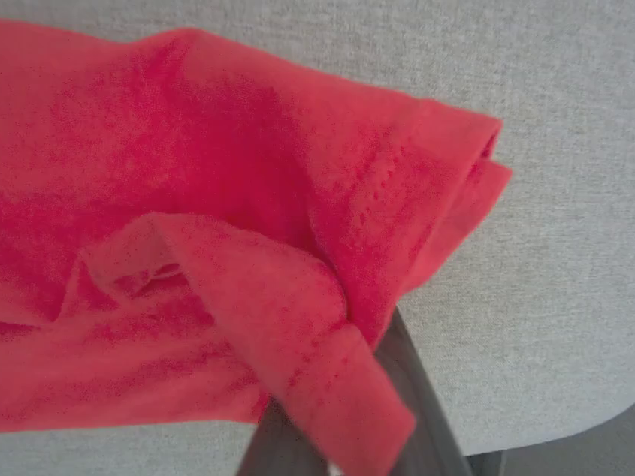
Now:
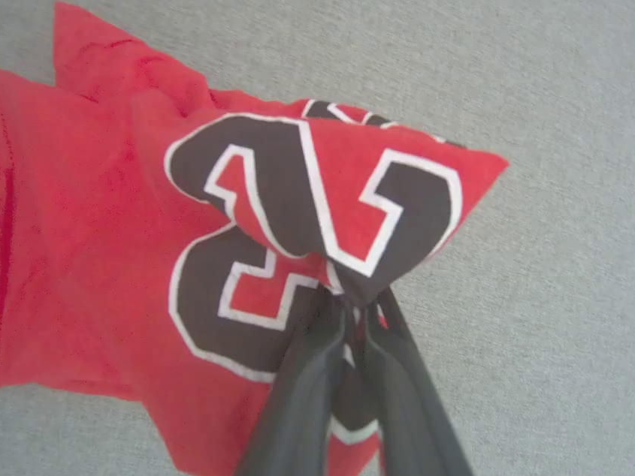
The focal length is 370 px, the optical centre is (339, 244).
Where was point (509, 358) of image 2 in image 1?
[483, 221]
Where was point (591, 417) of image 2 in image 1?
[608, 276]
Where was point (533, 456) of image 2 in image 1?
[529, 341]
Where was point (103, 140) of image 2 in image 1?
out of view
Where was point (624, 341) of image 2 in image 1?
out of view
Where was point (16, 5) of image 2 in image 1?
out of view
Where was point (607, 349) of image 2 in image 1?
[633, 178]
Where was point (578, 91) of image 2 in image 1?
out of view
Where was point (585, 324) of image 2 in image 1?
[600, 146]
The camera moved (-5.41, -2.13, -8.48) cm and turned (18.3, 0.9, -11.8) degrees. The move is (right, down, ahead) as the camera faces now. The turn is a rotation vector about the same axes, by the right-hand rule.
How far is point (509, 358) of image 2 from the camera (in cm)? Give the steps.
Match in image 1: (483, 221)
Lens distortion: small
Without the rotation = (483, 221) rotated by (-18.3, -0.9, 11.8) degrees = (472, 372)
Shift in x = 472 - 509 = -37 px
Pixels from centre = 472 - 339 = 133 px
Depth = (focal length * move right - pixels from centre * move ahead) / shift = (370 * (-5.41) - 133 * (-8.48)) / (-37) = (-2001.7 - (-1127.84)) / (-37) = -873.86 / (-37) = 23.6 cm
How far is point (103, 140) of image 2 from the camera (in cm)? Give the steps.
Match in image 1: out of view, so can't triangulate
Depth ~ 16.1 cm
